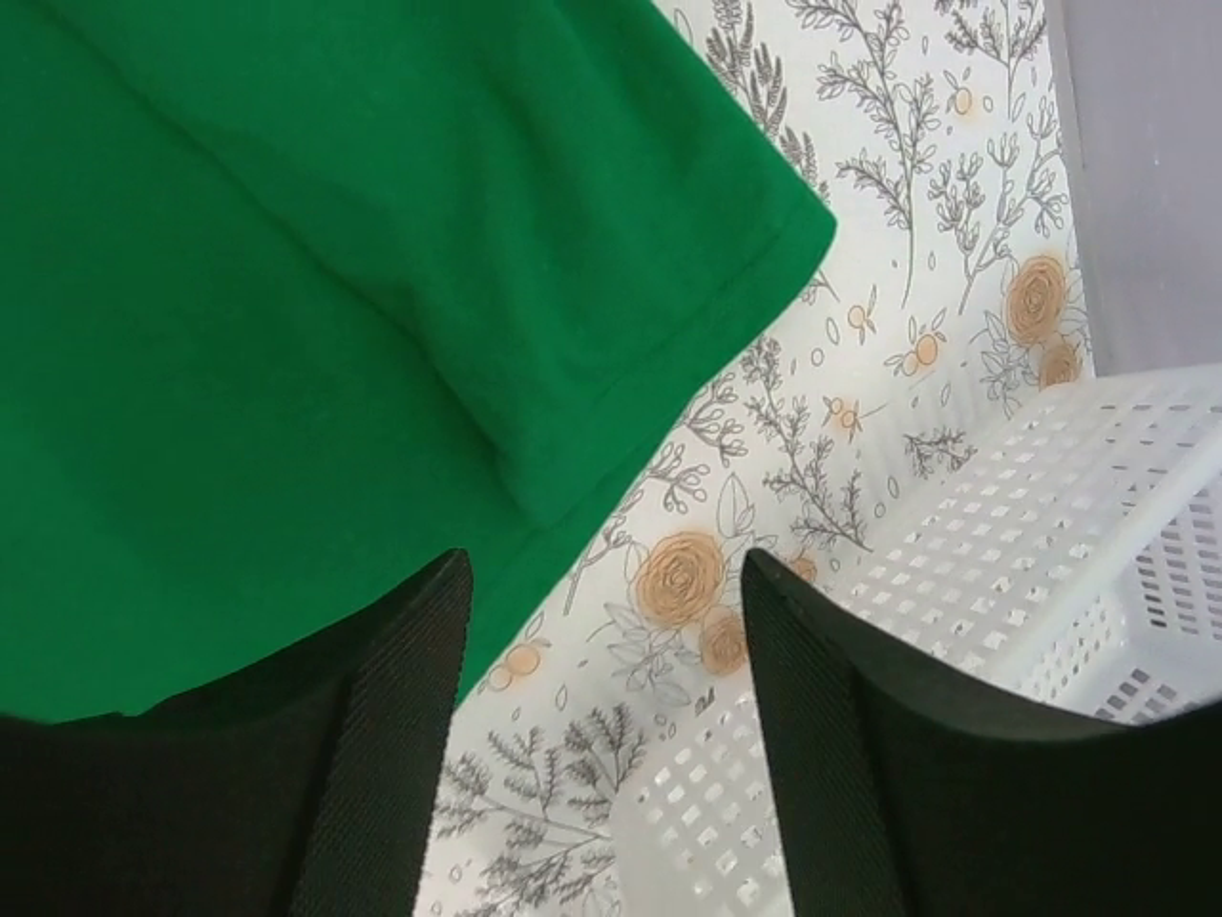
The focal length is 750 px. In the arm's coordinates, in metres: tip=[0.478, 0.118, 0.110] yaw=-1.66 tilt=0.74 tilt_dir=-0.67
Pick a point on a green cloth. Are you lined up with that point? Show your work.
Green cloth: at (375, 281)
Spot straight below the gripper: (467, 453)
Gap right in the picture ≈ -0.024 m
Gap up in the picture ≈ 0.053 m
Picture right, in the arm's axes = (cos(yaw), sin(yaw)) = (cos(-1.66), sin(-1.66)) = (-0.089, -0.996)
Picture up, in the arm's axes = (-sin(yaw), cos(yaw)) = (0.996, -0.089)
Move = gap right × picture right + gap up × picture up = -0.024 × (-0.089, -0.996) + 0.053 × (0.996, -0.089) = (0.055, 0.019) m
Target = tip + move = (0.478, 0.118) + (0.055, 0.019) = (0.533, 0.137) m
Distance to move = √(0.055² + 0.019²) = 0.058 m
Lined up (within 0.02 m)? 0.058 ≥ 0.02, so no
